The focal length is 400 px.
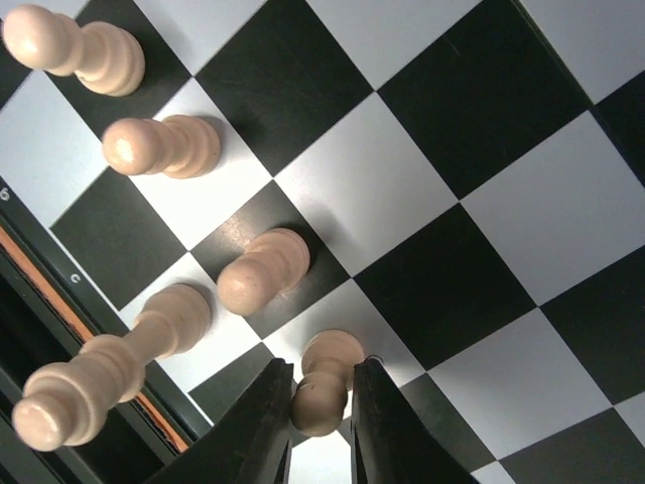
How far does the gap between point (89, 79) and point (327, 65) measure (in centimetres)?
5.4

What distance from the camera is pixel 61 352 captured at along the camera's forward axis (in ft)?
0.57

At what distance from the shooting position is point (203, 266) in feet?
0.35

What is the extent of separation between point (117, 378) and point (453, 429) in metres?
0.08

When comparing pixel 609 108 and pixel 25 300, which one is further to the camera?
pixel 25 300

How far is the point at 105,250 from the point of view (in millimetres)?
112

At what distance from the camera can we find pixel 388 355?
0.337ft

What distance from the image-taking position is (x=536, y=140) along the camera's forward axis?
8.5 centimetres

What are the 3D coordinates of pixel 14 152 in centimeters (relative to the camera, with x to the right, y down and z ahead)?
(-8.7, -2.5, 11.1)

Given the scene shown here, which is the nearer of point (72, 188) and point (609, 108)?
point (609, 108)

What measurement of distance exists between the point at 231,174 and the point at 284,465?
0.224 ft

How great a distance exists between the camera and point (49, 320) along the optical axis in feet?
0.56

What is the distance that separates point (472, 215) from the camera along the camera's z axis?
0.09 meters

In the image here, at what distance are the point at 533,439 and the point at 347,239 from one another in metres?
0.07

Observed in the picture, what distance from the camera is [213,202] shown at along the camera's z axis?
10.2 centimetres

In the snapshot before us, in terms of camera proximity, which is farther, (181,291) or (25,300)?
(25,300)

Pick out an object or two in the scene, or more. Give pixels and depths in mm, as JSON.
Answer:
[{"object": "board", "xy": [423, 192], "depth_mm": 92}, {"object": "cream pawn", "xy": [324, 385], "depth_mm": 85}]

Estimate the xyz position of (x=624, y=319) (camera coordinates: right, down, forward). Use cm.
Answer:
(6.9, 1.8, 9.0)
